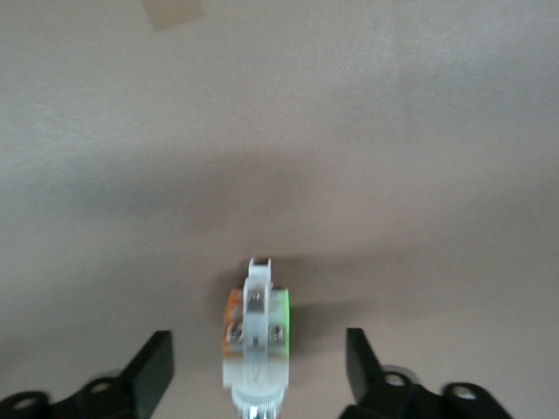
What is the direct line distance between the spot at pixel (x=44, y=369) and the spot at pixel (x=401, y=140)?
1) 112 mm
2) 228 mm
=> 2) 228 mm
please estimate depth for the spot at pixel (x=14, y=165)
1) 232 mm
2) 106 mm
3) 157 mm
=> 3) 157 mm
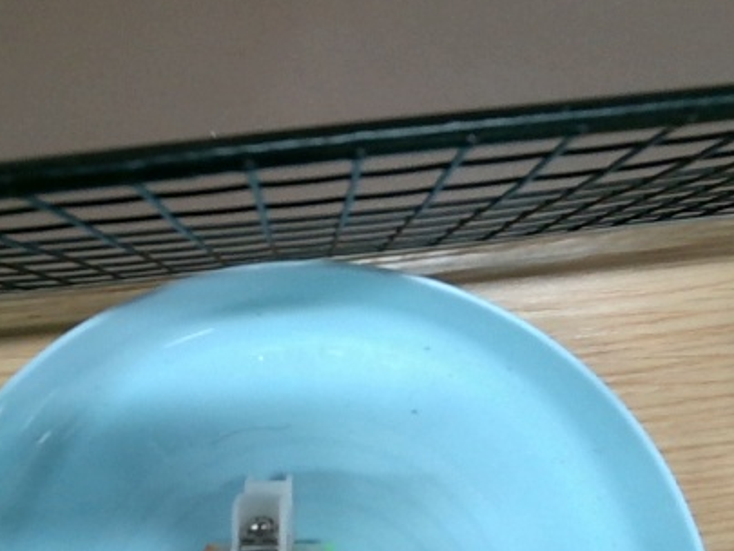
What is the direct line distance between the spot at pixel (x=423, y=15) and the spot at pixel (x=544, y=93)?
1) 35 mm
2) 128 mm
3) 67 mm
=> 3) 67 mm
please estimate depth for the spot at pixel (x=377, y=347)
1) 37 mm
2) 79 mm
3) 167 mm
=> 3) 167 mm
